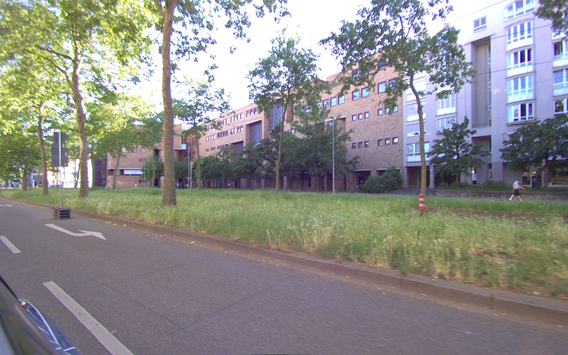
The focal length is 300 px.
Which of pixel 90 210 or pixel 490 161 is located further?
pixel 490 161

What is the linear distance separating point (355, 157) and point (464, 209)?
34.4 meters

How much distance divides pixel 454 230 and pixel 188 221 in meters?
6.84

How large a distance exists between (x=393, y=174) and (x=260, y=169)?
18345 mm

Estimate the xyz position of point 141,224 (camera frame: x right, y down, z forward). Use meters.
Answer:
(-4.63, 1.57, 9.90)

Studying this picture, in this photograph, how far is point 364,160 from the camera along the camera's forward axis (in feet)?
150

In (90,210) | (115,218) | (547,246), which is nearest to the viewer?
(547,246)

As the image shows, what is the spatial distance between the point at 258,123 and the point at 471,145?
46216 mm

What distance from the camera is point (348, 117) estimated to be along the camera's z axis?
48196 mm

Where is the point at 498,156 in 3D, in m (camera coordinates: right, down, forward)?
(23.53, -2.04, 31.73)

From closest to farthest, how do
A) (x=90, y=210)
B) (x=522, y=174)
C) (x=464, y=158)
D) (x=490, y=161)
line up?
(x=90, y=210) → (x=464, y=158) → (x=522, y=174) → (x=490, y=161)

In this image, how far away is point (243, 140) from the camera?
7554 cm

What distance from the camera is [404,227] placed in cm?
665

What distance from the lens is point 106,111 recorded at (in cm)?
4379

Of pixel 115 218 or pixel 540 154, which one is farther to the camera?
pixel 540 154

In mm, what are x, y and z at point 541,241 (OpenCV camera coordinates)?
(4820, 1163, 5430)

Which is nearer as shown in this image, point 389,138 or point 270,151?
point 270,151

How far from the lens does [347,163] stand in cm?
4818

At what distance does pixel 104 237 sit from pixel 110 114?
43.1 meters

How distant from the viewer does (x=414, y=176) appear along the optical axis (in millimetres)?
42832

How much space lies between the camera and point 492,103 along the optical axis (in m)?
32.4

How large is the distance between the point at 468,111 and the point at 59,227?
1543 inches

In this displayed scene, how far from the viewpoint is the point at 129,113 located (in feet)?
141
